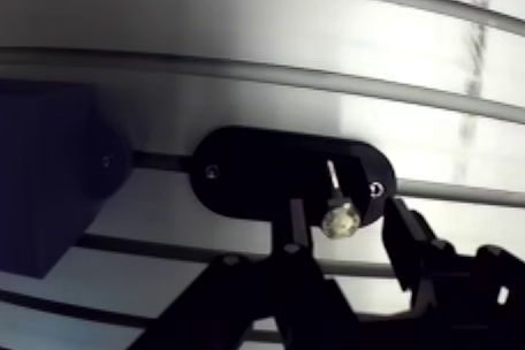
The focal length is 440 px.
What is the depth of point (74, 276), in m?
0.24
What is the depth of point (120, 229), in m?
0.23
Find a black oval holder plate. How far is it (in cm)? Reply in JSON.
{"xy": [257, 168], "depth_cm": 21.3}
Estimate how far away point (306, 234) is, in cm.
14.8
